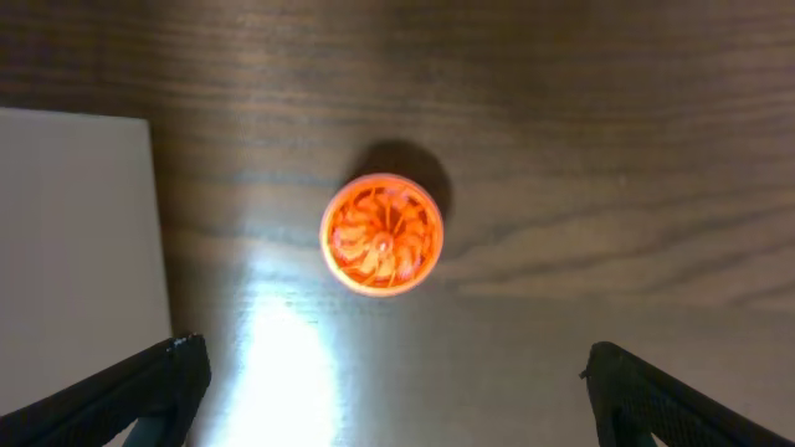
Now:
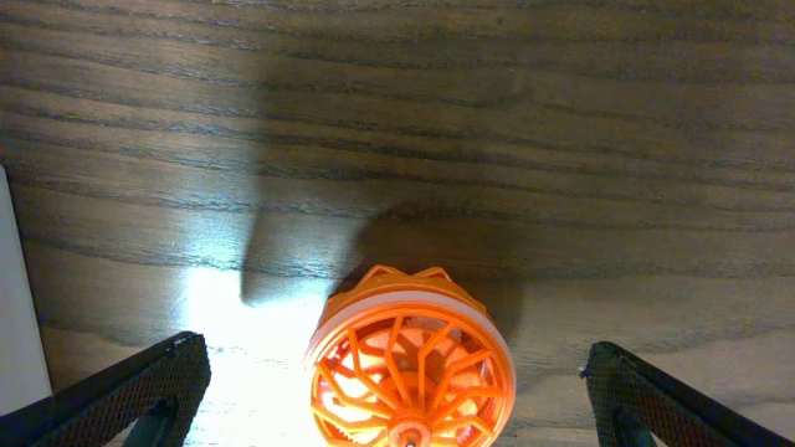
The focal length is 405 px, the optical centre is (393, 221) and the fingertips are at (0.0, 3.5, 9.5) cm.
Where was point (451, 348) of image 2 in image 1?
[404, 207]
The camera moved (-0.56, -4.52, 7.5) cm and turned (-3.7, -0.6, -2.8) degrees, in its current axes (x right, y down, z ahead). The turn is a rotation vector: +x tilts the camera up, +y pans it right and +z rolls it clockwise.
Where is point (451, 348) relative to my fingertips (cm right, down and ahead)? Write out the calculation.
In image 1: (404, 207)
Lens distortion: small
With the camera's turn undone = (404, 207) rotated by (3.7, 0.6, 2.8) degrees = (410, 181)
Shift in y = 181 - 348 = -167 px
Pixels from centre = 181 - 221 = -40 px
Depth = (focal length * move down - pixels from centre * move ahead) / shift = (405 * (-4.52) - (-40) * 7.5) / (-167) = (-1830.6 - (-300)) / (-167) = -1530.6 / (-167) = 9.2 cm
Right of the camera = (x - centre x) * depth / focal length = (451 - 393) * 9.2 / 405 = 1.3 cm
Down from the camera = (y - centre y) * depth / focal length = (348 - 221) * 9.2 / 405 = 2.9 cm
Offset = (right, down, depth) - fingertips = (1.3, 2.9, 9.2) - (0.0, 3.5, 9.5) = (1.3, -0.6, -0.3) cm
Would the fingertips close on that exact spot? yes
